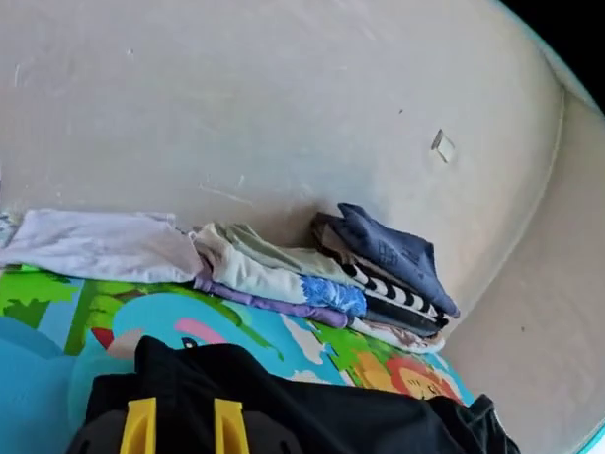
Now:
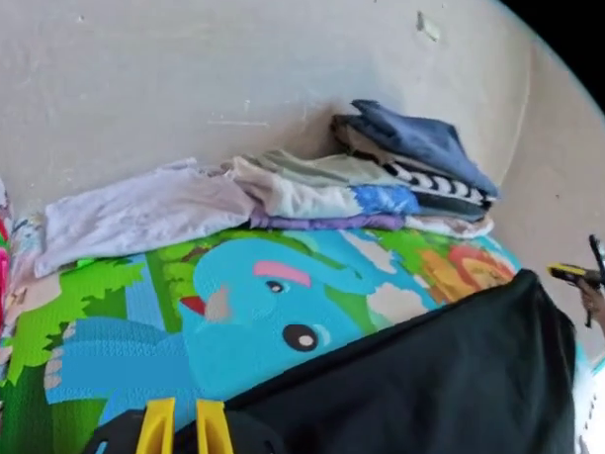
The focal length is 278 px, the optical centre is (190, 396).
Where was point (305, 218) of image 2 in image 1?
[248, 293]
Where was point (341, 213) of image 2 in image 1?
[285, 297]
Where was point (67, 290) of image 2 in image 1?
[1, 287]
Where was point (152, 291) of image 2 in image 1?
[72, 313]
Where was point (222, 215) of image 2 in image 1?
[170, 268]
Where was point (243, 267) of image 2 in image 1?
[167, 319]
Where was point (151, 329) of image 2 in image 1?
[52, 345]
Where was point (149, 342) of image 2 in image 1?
[43, 356]
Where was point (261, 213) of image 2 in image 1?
[207, 276]
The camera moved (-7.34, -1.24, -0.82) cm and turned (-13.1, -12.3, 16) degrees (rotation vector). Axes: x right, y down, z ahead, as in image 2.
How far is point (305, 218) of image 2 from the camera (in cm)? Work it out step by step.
Match in image 1: (248, 293)
Lens distortion: too large to triangulate
Estimated depth ≈ 41.1 cm
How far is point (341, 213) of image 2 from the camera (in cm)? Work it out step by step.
Match in image 1: (285, 297)
Lens distortion: too large to triangulate
Estimated depth ≈ 39.6 cm
